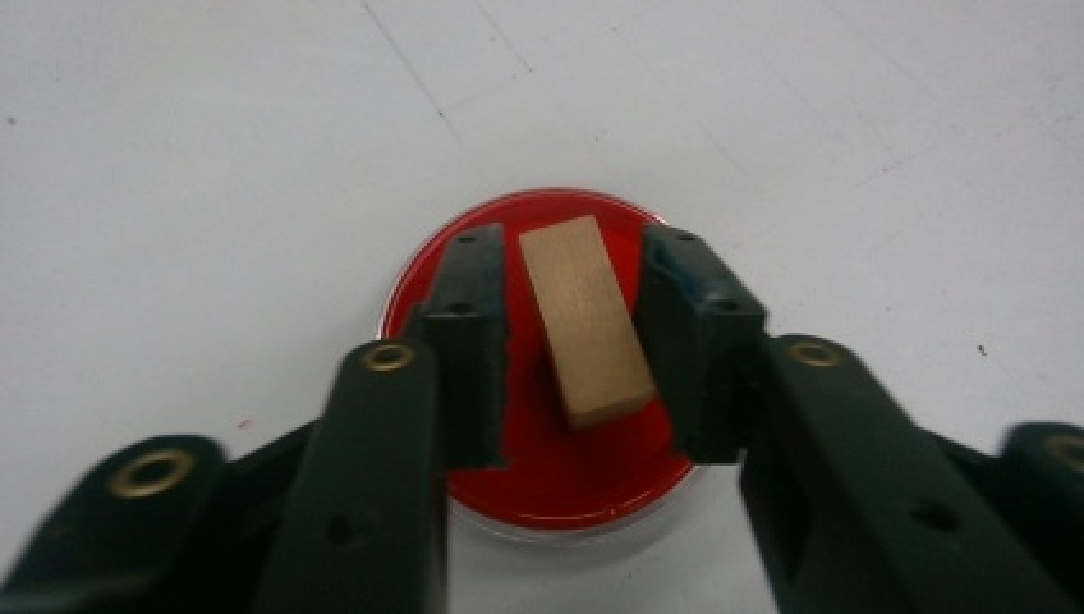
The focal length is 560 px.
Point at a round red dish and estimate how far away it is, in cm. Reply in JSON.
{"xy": [581, 479], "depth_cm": 11.2}
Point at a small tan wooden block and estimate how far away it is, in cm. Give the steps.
Location: (599, 364)
Edge pixels: (560, 223), (614, 417)
Apparent size = √((614 - 560)² + (417 - 223)²) = 201 px
Actual size ≈ 3.8 cm
Distance from the camera = focal length × actual size / apparent size = 560 × 3.8 / 201 = 10.6 cm
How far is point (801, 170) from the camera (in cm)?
15.1
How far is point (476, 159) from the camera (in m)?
0.156
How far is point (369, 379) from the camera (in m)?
0.071
